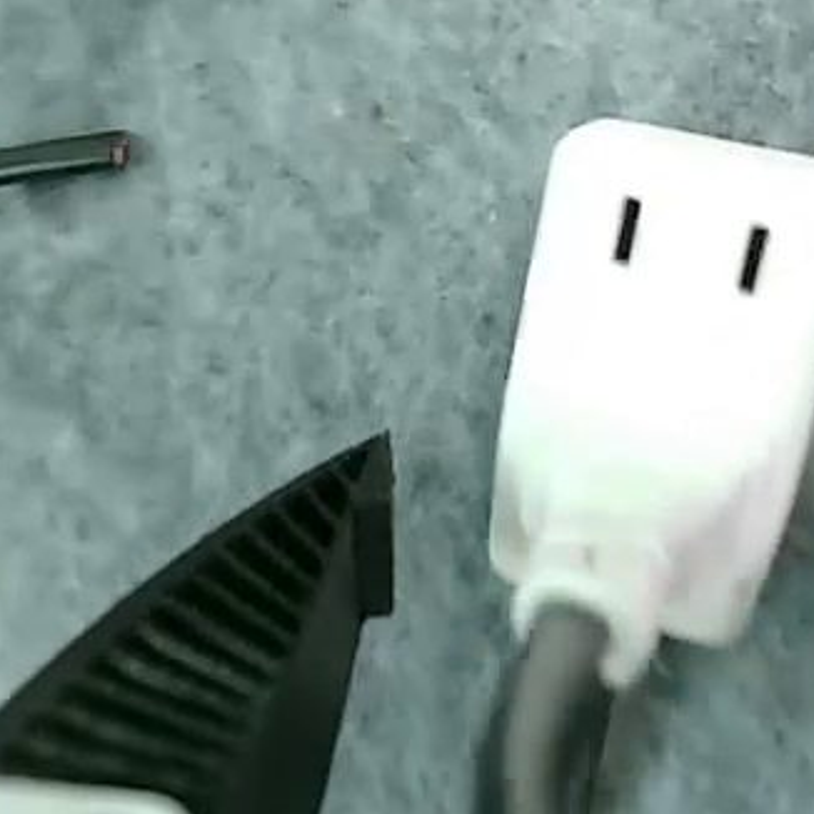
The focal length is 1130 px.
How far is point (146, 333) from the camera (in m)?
0.150
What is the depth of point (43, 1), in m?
0.149
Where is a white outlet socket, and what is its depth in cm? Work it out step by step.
Pixel: (672, 360)
Opposite edges: (609, 684), (719, 138)
Apparent span = sqrt((719 - 609)**2 + (684 - 138)**2) = 557 px
Real span ~ 5.6 cm
Depth = focal length * real span / apparent span = 1130 * 5.6 / 557 = 11.4 cm
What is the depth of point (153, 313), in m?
0.149
